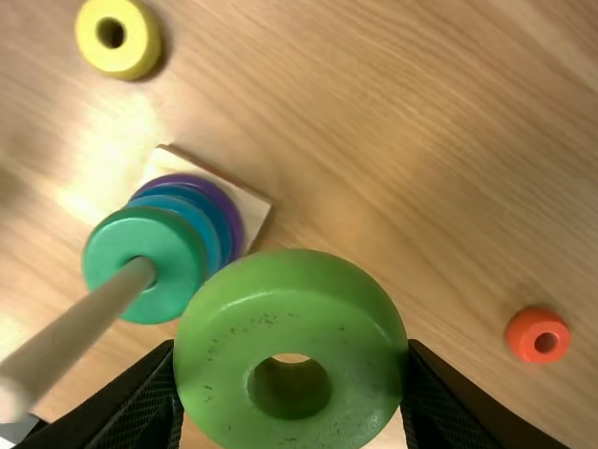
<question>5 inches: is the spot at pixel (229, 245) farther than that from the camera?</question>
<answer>Yes</answer>
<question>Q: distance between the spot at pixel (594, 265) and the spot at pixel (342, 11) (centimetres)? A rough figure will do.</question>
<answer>Close to 26 centimetres.</answer>
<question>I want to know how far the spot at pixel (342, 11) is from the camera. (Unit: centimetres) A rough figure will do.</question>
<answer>The spot at pixel (342, 11) sits about 24 centimetres away.</answer>
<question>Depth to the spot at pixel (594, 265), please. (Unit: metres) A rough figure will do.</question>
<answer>Roughly 0.28 metres from the viewpoint.</answer>
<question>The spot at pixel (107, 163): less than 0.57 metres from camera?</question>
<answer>Yes</answer>
